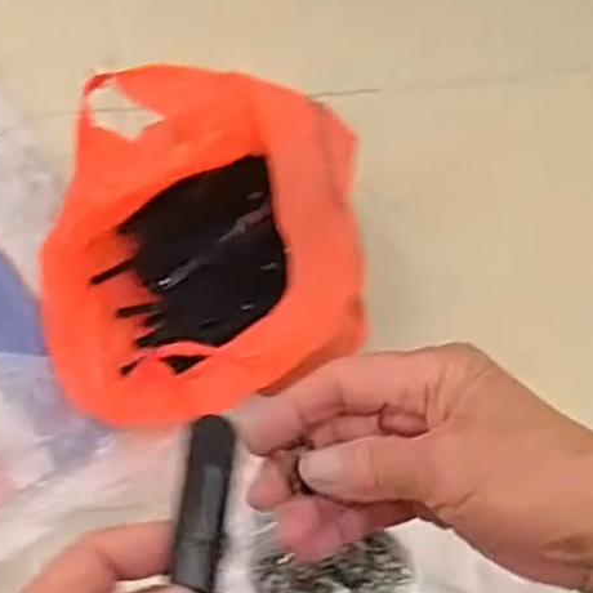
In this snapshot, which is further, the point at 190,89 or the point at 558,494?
the point at 190,89

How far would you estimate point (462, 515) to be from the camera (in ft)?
0.91

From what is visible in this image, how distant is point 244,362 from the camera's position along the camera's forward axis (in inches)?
27.41

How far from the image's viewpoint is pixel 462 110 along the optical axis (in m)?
1.17

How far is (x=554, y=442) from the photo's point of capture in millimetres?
282

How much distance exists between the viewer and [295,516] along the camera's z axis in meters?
0.31

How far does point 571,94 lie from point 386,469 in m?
0.93

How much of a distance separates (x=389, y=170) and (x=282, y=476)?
2.988 feet

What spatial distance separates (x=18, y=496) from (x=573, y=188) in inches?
29.41

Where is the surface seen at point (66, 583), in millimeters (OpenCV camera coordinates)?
(-67, 84, 240)

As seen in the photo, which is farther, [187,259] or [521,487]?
[187,259]

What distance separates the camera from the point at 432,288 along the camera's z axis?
3.747 ft

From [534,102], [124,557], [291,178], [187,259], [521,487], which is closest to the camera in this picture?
[124,557]

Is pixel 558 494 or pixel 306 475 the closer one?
pixel 558 494

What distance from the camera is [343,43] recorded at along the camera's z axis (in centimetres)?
121.0

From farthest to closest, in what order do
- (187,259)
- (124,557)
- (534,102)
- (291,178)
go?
(534,102), (187,259), (291,178), (124,557)

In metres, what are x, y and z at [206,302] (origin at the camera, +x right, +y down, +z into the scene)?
(-0.090, 0.006, 0.853)

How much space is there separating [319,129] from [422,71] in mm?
468

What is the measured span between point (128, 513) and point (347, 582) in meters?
0.21

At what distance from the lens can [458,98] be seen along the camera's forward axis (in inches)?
46.19

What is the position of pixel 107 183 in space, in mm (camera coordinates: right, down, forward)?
(-177, -105, 799)

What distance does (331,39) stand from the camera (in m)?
1.21

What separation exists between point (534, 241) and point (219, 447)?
908 millimetres
